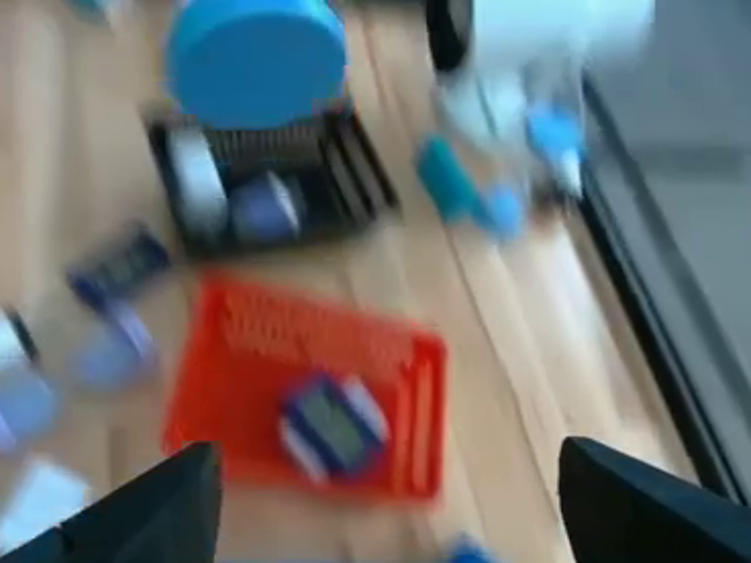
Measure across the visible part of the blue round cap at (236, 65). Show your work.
Actual size: about 5.9 cm
Edges: (168, 65), (345, 65)
Apparent size = 345 - 168 = 177 px
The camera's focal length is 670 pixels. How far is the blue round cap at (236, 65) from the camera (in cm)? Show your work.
Depth = focal length * actual size / apparent size = 670 * 5.9 / 177 = 22.3 cm
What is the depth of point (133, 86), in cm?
51.9
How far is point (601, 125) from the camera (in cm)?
200.6
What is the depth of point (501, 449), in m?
0.454
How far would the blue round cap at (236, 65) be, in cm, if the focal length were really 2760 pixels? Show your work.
Depth = focal length * actual size / apparent size = 2760 * 5.9 / 177 = 92.0 cm
